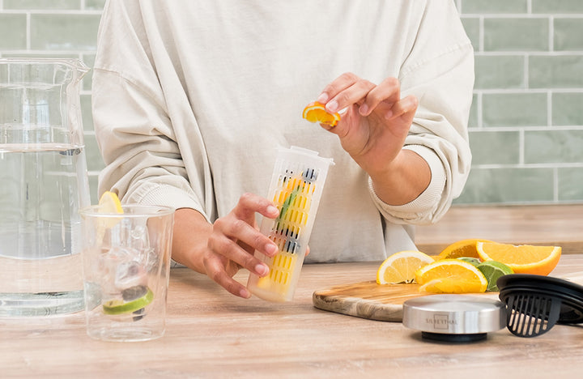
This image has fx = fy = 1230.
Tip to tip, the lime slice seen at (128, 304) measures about 0.05 metres.
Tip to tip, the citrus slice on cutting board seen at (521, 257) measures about 0.09 metres.
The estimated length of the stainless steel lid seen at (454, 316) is 0.09 metres.
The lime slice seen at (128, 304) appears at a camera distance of 1.15 metres.
